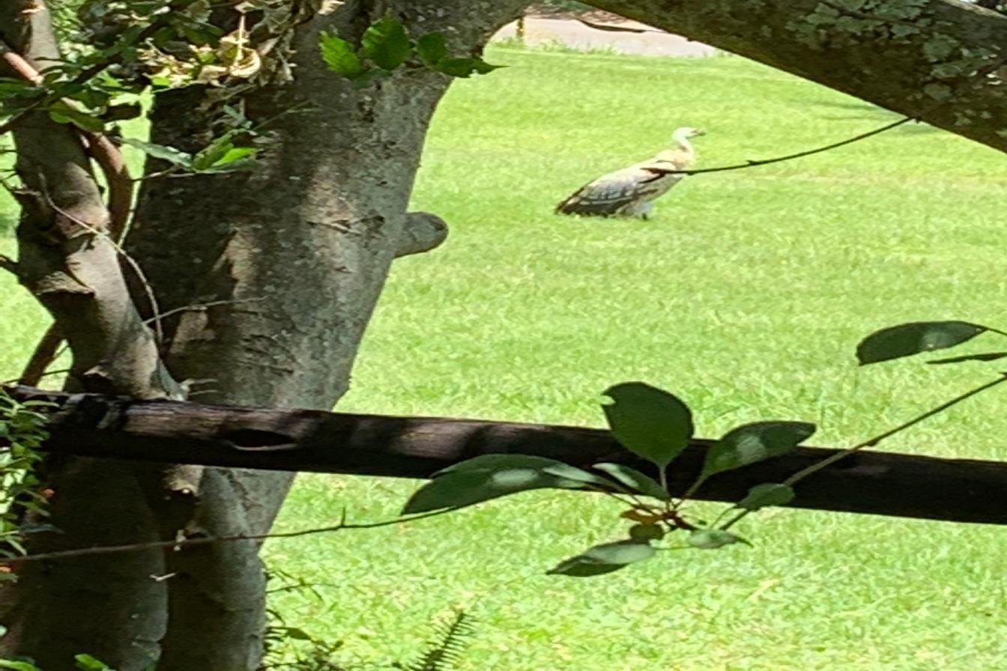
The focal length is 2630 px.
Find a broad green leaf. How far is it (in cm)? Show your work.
Pixel: (482, 488)
Opposite edges: (407, 500), (581, 483)
Span in the image = sqrt((581 - 407)^2 + (500 - 483)^2) = 175 px
Actual span: about 8.9 cm
Depth = focal length * actual span / span in the image = 2630 * 8.9 / 175 = 133.8 cm
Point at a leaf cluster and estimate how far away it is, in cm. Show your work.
Pixel: (627, 485)
Opposite edges: (404, 507), (814, 431)
Span in the image = sqrt((814 - 404)^2 + (507 - 431)^2) = 417 px
Actual span: about 21.7 cm
Depth = focal length * actual span / span in the image = 2630 * 21.7 / 417 = 136.9 cm
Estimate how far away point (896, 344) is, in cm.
145.9
